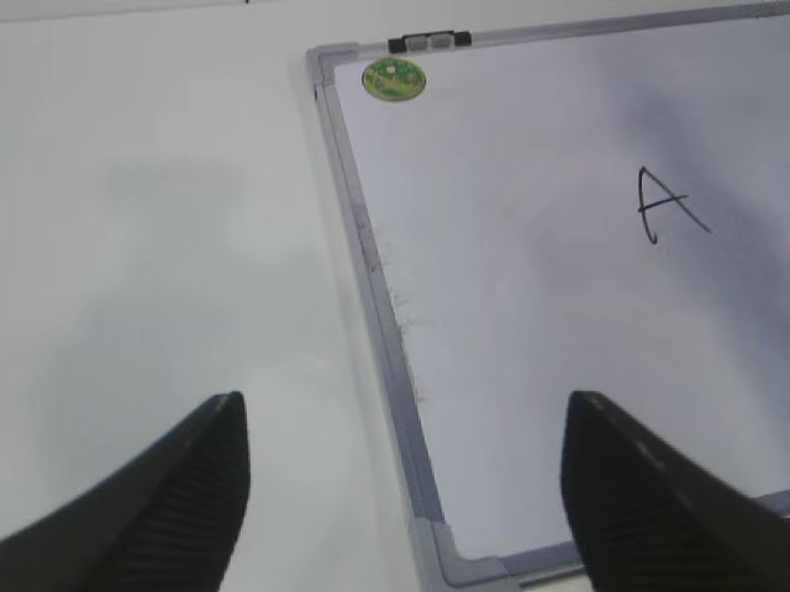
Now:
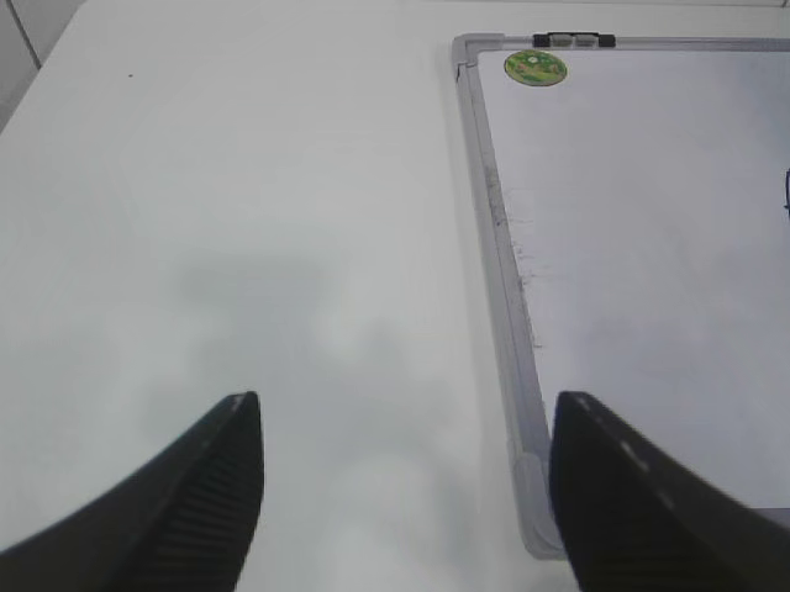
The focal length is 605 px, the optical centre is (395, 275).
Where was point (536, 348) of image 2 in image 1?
[419, 401]
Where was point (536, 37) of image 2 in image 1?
[391, 42]
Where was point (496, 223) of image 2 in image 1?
[371, 269]
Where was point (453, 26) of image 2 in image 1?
[305, 34]
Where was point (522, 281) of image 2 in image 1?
[401, 331]
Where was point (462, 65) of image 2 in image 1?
[318, 85]
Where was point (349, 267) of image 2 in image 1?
[227, 342]
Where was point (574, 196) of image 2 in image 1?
[443, 226]
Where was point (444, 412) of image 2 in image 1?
[339, 487]
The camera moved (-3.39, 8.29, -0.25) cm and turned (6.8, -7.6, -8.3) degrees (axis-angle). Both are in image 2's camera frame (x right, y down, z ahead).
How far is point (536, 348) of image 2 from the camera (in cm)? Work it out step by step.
Match in image 1: (419, 401)
Lens distortion: small
With the camera's turn undone = (419, 401) rotated by (-6.8, 7.6, 8.3) degrees = (477, 488)
Shift in y = 488 − 348 = 140 px
Pixels from centre = 488 − 275 = 213 px
Depth = (focal length × move down − pixels from centre × move ahead) / shift = (605 × 8.29 − 213 × (-0.25)) / 140 = (5015.45 − (-53.25)) / 140 = 5068.7 / 140 = 36.2 cm
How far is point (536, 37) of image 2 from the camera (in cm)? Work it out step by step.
Match in image 1: (391, 42)
Lens distortion: small
With the camera's turn undone = (391, 42) rotated by (-6.8, 7.6, 8.3) degrees = (498, 126)
Shift in y = 126 − 37 = 89 px
Pixels from centre = 126 − 275 = -149 px
Depth = (focal length × move down − pixels from centre × move ahead) / shift = (605 × 8.29 − (-149) × (-0.25)) / 89 = (5015.45 − 37.25) / 89 = 4978.2 / 89 = 55.9 cm
